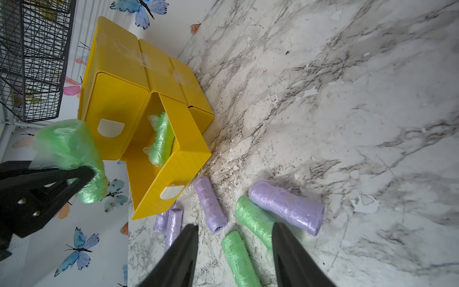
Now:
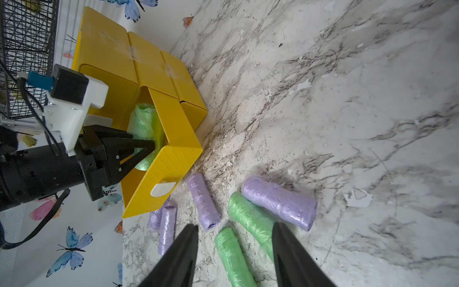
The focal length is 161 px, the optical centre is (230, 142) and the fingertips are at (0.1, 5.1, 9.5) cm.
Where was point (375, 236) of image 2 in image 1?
[382, 242]
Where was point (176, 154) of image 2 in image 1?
[186, 158]
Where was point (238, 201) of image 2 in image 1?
[245, 205]
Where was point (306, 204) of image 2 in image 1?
[313, 209]
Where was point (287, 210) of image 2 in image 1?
[295, 214]
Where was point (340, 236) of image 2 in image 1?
[347, 241]
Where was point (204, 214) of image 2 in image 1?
[211, 217]
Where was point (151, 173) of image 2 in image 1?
[161, 177]
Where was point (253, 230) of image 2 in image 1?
[260, 233]
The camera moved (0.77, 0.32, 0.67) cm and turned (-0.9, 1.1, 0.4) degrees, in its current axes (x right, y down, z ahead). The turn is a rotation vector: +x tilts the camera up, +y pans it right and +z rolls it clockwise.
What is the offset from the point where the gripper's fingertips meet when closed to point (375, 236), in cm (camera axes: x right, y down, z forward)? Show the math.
Match in image 1: (382, 242)
Lens distortion: small
Corrected for the turn = (382, 242) rotated by (0.9, -1.1, -0.4) degrees = (376, 236)
Parallax in x = 376 - 375 = 1 px, too small to triangulate
Depth by eye ≈ 17.0 cm
Right of the camera ≈ 15.3 cm
Down from the camera ≈ 9.3 cm
From the fingertips = (right, down, depth) - fingertips = (15.3, 9.3, 17.0) - (0.1, 5.1, 9.5) = (15.2, 4.2, 7.5) cm
Would closing now pinch that exact spot? no
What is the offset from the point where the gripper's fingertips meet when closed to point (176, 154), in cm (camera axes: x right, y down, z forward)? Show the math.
Match in image 1: (186, 158)
Lens distortion: small
Corrected for the turn = (186, 158) rotated by (0.9, -1.1, -0.4) degrees = (183, 156)
Parallax in x = 183 - 176 = 7 px, too small to triangulate
Depth by eye ≈ 23.5 cm
Right of the camera ≈ -7.9 cm
Down from the camera ≈ 1.6 cm
From the fingertips = (right, down, depth) - fingertips = (-7.9, 1.6, 23.5) - (0.1, 5.1, 9.5) = (-8.0, -3.5, 14.0) cm
Would closing now pinch that exact spot? no
